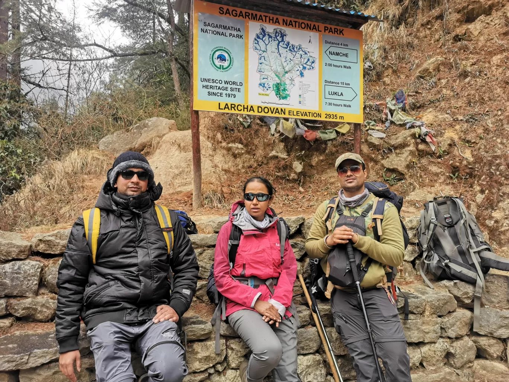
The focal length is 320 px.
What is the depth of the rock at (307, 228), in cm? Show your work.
Edges: (312, 216), (305, 238)
True size ≈ 31.8 cm
Apparent size = √((312 − 305)² + (238 − 216)²) = 23 px
Distance = focal length × true size ÷ apparent size = 320 × 31.8 ÷ 23 = 442.4 cm
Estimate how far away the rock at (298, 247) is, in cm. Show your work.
Edges: (291, 238), (299, 258)
True size ≈ 28.2 cm
Apparent size = √((299 − 291)² + (258 − 238)²) = 22 px
Distance = focal length × true size ÷ apparent size = 320 × 28.2 ÷ 22 = 410.2 cm
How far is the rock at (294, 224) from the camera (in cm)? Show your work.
Edges: (284, 218), (304, 218)
True size ≈ 28.0 cm
Apparent size = 304 − 284 = 20 px
Distance = focal length × true size ÷ apparent size = 320 × 28.0 ÷ 20 = 448.0 cm
